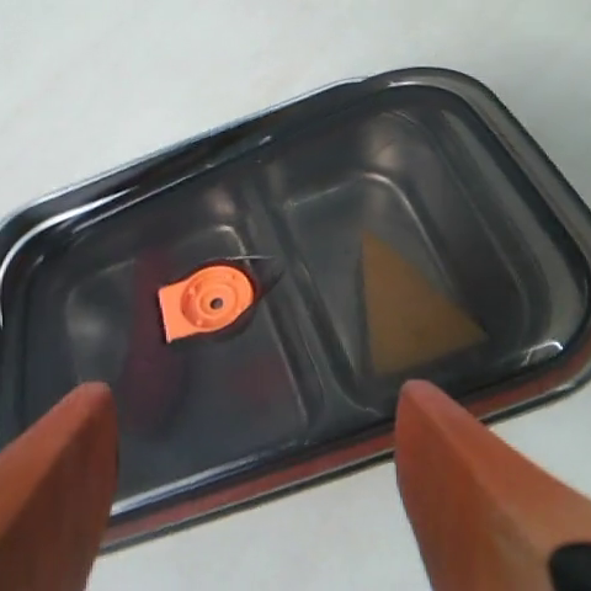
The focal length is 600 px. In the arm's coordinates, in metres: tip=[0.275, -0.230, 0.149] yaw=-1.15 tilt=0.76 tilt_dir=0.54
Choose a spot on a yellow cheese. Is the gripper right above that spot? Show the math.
Yellow cheese: at (410, 309)
Where the gripper would land: (291, 481)
Gap right in the picture ≈ 0.058 m
Gap up in the picture ≈ 0.076 m
Picture right, in the arm's axes = (cos(yaw), sin(yaw)) = (cos(-1.15), sin(-1.15)) = (0.408, -0.913)
Picture up, in the arm's axes = (-sin(yaw), cos(yaw)) = (0.913, 0.408)
Move = gap right × picture right + gap up × picture up = 0.058 × (0.408, -0.913) + 0.076 × (0.913, 0.408) = (0.093, -0.022) m
New position = tip + move = (0.275, -0.230) + (0.093, -0.022) = (0.368, -0.252) m
Length of the move = √(0.093² + (-0.022)²) = 0.096 m
Lined up (within 0.02 m)? 0.096 ≥ 0.02, so no
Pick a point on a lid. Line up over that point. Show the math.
Lid: at (299, 209)
Where the gripper would land: (291, 481)
Gap right in the picture ≈ 0.008 m
Gap up in the picture ≈ 0.135 m
Picture right, in the arm's axes = (cos(yaw), sin(yaw)) = (cos(-1.15), sin(-1.15)) = (0.408, -0.913)
Picture up, in the arm's axes = (-sin(yaw), cos(yaw)) = (0.913, 0.408)
Move = gap right × picture right + gap up × picture up = 0.008 × (0.408, -0.913) + 0.135 × (0.913, 0.408) = (0.127, 0.048) m
New position = tip + move = (0.275, -0.230) + (0.127, 0.048) = (0.402, -0.182) m
Length of the move = √(0.127² + 0.048²) = 0.136 m
Lined up before moving (within 0.02 m)? 0.136 ≥ 0.02, so no
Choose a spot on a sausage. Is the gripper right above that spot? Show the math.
Sausage: at (154, 371)
Where the gripper would land: (291, 481)
Gap right in the picture ≈ -0.066 m
Gap up in the picture ≈ 0.051 m
Picture right, in the arm's axes = (cos(yaw), sin(yaw)) = (cos(-1.15), sin(-1.15)) = (0.408, -0.913)
Picture up, in the arm's axes = (-sin(yaw), cos(yaw)) = (0.913, 0.408)
Move = gap right × picture right + gap up × picture up = -0.066 × (0.408, -0.913) + 0.051 × (0.913, 0.408) = (0.020, 0.081) m
New position = tip + move = (0.275, -0.230) + (0.020, 0.081) = (0.295, -0.149) m
Length of the move = √(0.020² + 0.081²) = 0.083 m
Lined up (within 0.02 m)? 0.083 ≥ 0.02, so no
